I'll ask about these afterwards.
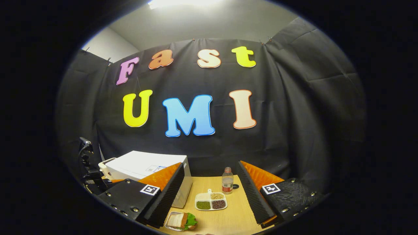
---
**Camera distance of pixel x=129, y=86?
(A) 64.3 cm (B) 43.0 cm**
(A) 64.3 cm

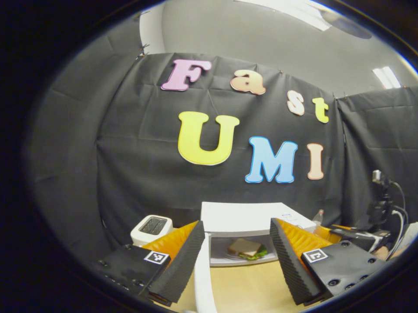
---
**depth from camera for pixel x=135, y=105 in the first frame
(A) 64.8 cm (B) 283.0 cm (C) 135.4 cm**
(A) 64.8 cm

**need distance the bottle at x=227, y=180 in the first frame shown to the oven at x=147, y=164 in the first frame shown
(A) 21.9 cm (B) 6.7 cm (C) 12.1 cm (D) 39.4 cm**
(D) 39.4 cm

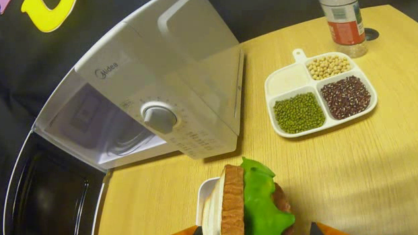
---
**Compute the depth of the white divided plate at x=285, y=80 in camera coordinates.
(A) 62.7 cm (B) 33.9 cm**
(B) 33.9 cm

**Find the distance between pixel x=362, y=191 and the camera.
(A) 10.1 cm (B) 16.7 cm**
(B) 16.7 cm

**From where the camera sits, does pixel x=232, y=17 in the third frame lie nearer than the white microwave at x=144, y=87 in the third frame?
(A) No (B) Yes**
(A) No

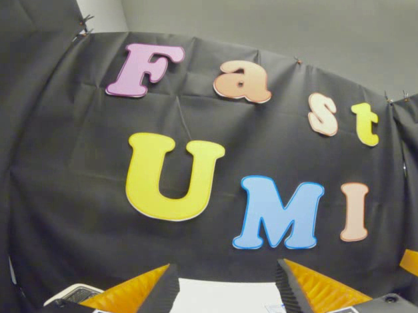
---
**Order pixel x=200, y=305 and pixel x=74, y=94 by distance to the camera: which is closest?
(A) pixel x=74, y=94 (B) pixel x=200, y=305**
(B) pixel x=200, y=305

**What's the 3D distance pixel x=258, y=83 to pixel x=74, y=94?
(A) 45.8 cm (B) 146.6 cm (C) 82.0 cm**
(C) 82.0 cm

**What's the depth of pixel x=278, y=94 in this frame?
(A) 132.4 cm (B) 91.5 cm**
(B) 91.5 cm

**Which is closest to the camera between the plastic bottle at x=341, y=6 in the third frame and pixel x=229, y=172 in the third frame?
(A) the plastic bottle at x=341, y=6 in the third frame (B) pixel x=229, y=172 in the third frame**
(B) pixel x=229, y=172 in the third frame

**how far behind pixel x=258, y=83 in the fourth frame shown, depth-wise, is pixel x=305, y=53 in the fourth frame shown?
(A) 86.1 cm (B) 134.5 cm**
(A) 86.1 cm

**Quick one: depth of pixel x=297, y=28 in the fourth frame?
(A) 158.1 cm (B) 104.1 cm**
(A) 158.1 cm

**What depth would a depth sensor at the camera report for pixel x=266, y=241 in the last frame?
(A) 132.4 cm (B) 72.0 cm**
(B) 72.0 cm

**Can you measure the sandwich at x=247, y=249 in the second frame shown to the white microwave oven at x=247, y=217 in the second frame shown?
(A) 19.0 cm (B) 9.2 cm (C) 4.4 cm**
(A) 19.0 cm

